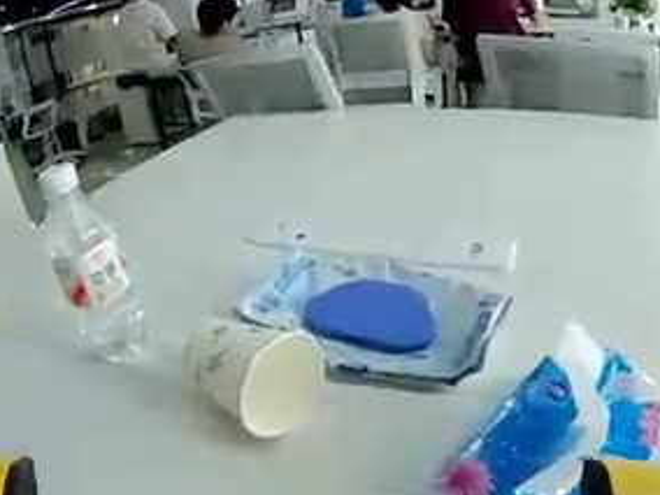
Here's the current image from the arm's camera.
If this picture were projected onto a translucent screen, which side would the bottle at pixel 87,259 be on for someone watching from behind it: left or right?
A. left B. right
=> B.
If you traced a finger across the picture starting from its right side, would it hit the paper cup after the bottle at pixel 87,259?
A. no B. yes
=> A.
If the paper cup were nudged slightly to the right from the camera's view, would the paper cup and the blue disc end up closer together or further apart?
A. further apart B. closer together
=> B.
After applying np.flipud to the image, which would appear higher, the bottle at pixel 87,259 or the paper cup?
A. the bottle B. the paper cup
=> B.
